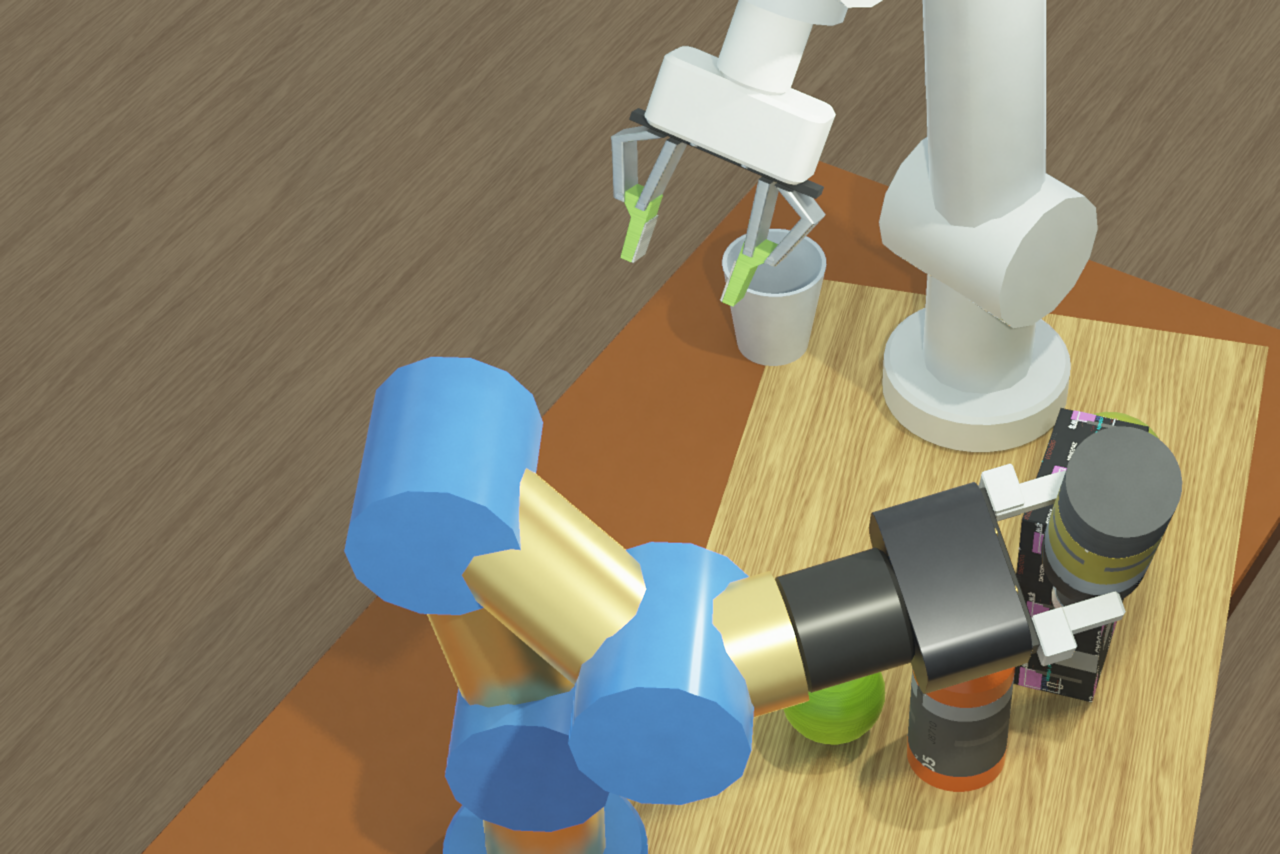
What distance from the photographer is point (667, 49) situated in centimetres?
409.9

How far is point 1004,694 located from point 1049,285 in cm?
33.8

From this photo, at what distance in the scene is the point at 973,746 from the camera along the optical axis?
196.0cm

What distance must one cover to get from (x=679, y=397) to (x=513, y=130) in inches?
69.40

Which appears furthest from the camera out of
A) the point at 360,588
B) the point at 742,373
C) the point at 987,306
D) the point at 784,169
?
the point at 360,588

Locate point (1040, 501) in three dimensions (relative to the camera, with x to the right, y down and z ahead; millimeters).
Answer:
(221, 41, 1702)

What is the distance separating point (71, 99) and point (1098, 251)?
1.351 m

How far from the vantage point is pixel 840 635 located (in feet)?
5.437

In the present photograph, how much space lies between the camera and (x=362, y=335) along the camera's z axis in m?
3.698

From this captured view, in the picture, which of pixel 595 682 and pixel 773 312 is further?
pixel 773 312

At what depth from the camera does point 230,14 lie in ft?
13.683

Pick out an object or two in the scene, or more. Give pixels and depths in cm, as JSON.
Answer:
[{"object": "bottle", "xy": [1109, 515], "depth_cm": 158.4}]

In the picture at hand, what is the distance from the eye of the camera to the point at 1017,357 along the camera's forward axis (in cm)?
219.8

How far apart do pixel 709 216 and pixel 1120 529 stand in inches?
90.30

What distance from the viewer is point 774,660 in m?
1.651

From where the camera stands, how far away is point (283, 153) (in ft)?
12.965

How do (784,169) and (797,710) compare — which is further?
(797,710)

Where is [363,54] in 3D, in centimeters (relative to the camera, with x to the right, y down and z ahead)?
(-36.8, -49.6, 410.1)
